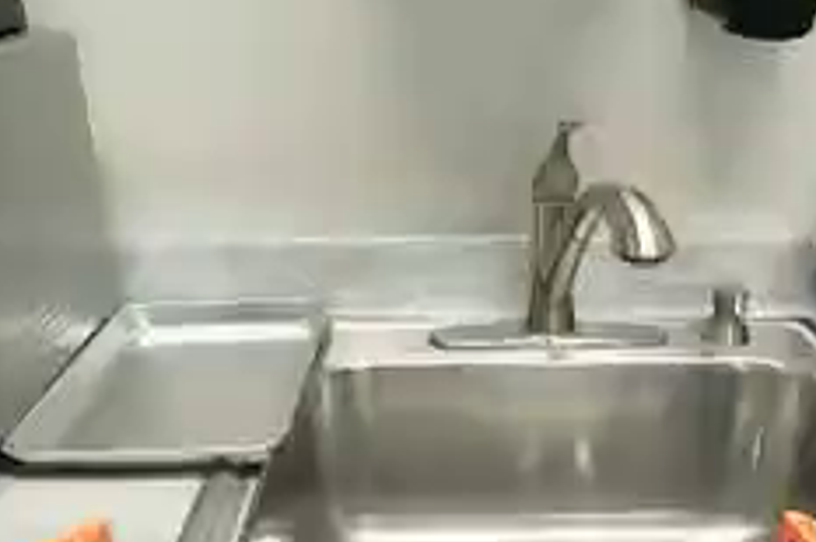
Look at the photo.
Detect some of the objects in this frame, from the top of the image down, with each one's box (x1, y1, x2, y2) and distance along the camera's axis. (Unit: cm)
- soap dispenser: [525, 119, 581, 283]; 83.4 cm
- metal faucet: [431, 122, 676, 350]; 81.5 cm
- metal tray: [4, 304, 329, 472]; 81.7 cm

